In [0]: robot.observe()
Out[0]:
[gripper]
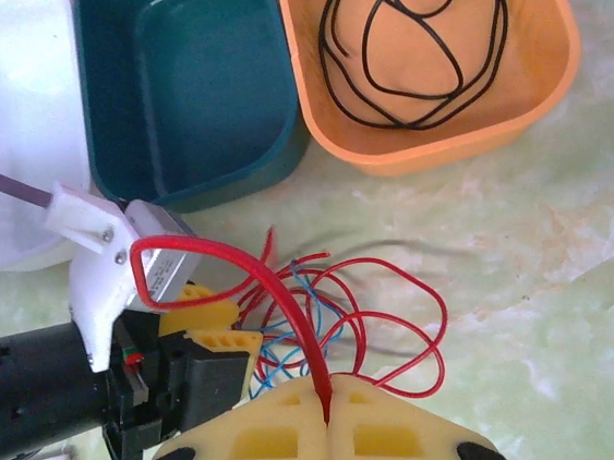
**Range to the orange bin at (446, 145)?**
0.243 m

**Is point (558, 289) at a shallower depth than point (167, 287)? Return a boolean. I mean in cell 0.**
false

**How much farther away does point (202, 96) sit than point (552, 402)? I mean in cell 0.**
0.116 m

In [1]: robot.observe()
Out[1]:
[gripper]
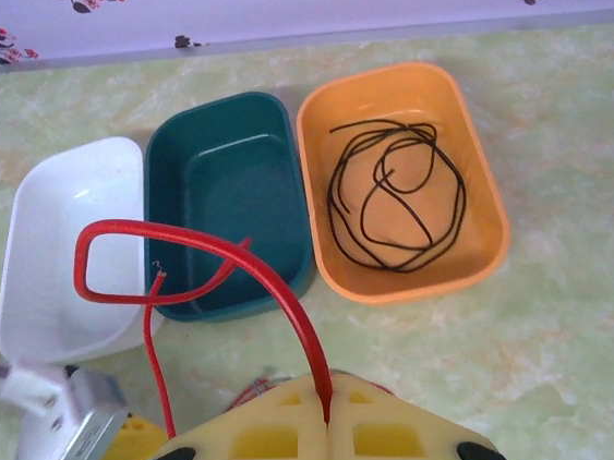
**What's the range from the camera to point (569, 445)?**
0.326 m

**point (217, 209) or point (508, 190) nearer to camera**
point (508, 190)

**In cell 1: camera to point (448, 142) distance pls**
0.447 m

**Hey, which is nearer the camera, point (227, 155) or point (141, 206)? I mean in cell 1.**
point (141, 206)

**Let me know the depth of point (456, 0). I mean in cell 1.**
0.523 m

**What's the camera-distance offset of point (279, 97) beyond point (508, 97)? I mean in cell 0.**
0.055 m

